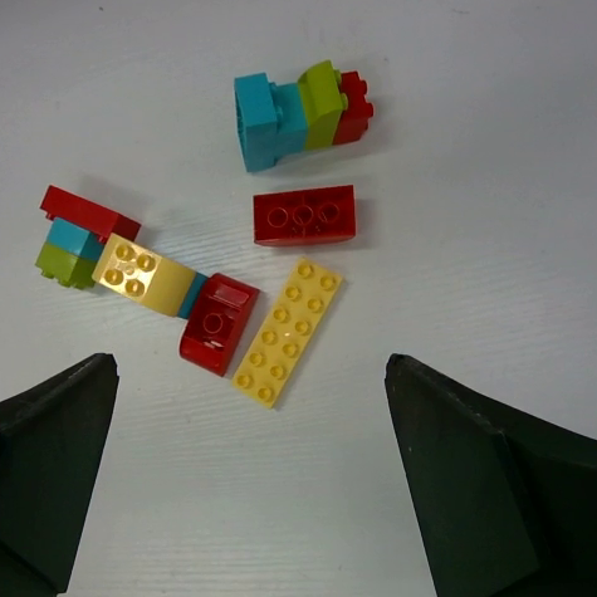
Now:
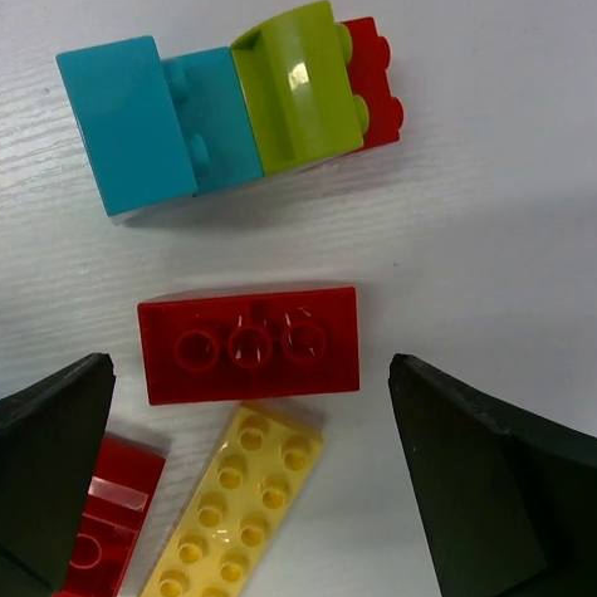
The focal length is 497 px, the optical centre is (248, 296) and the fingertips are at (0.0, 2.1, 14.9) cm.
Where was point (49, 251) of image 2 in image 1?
[216, 189]
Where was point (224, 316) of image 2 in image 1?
[291, 200]
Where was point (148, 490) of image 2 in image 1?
[249, 294]
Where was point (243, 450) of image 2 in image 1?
[299, 277]
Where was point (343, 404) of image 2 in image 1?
[354, 263]
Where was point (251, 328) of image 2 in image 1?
[304, 206]
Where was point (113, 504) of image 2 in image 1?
[230, 298]
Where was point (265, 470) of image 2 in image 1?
[311, 291]
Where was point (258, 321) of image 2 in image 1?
[307, 203]
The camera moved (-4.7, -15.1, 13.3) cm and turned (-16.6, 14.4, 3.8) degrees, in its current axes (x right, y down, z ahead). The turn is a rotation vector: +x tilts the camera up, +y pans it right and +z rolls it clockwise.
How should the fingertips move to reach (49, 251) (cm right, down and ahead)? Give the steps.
In image 1: (216, 189)
Lens distortion: small
Corrected for the turn = (216, 189) rotated by (16.6, -14.4, -3.8) degrees = (59, 19)
Shift in y = 19 − 251 = -232 px
Pixels from centre = 19 − 296 = -277 px
Depth = (focal length × move down − pixels from centre × move ahead) ÷ shift = (497 × (-15.1) − (-277) × 13.3) ÷ (-232) = (-7504.7 − (-3684.1)) ÷ (-232) = -3820.6 ÷ (-232) = 16.5 cm
Right of the camera = (x − centre x) × depth ÷ focal length = (49 − 248) × 16.5 ÷ 497 = -6.6 cm
Down from the camera = (y − centre y) × depth ÷ focal length = (251 − 296) × 16.5 ÷ 497 = -1.5 cm
Offset = (right, down, depth) − fingertips = (-6.6, -1.5, 16.5) − (0.0, 2.1, 14.9) = (-6.6, -3.6, 1.6) cm
Is that point where the fingertips would close? no
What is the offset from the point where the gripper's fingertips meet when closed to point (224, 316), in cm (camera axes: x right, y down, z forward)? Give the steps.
In image 1: (291, 200)
Lens distortion: small
Corrected for the turn = (291, 200) rotated by (16.6, -14.4, -3.8) degrees = (150, 35)
Shift in y = 35 − 316 = -281 px
Pixels from centre = 35 − 296 = -261 px
Depth = (focal length × move down − pixels from centre × move ahead) ÷ shift = (497 × (-15.1) − (-261) × 13.3) ÷ (-281) = (-7504.7 − (-3471.3)) ÷ (-281) = -4033.4 ÷ (-281) = 14.4 cm
Right of the camera = (x − centre x) × depth ÷ focal length = (224 − 248) × 14.4 ÷ 497 = -0.7 cm
Down from the camera = (y − centre y) × depth ÷ focal length = (316 − 296) × 14.4 ÷ 497 = 0.6 cm
Offset = (right, down, depth) − fingertips = (-0.7, 0.6, 14.4) − (0.0, 2.1, 14.9) = (-0.7, -1.5, -0.5) cm
Is that point where the fingertips would close? maybe
